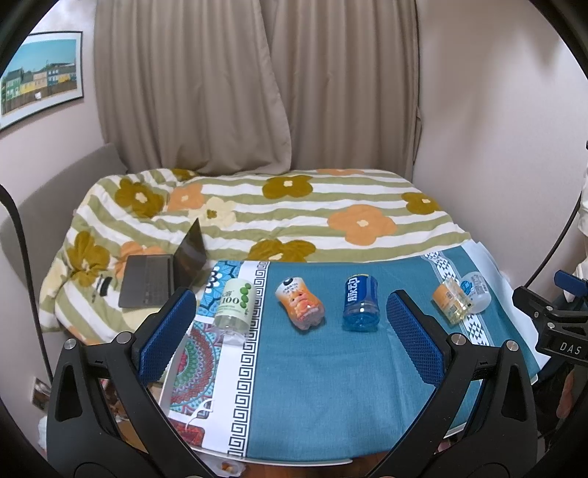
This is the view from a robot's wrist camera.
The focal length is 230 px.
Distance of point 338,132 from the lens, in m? Looks like 1.353 metres.
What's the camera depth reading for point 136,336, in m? It's about 0.064 metres away.
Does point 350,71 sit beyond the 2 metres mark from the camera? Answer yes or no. no
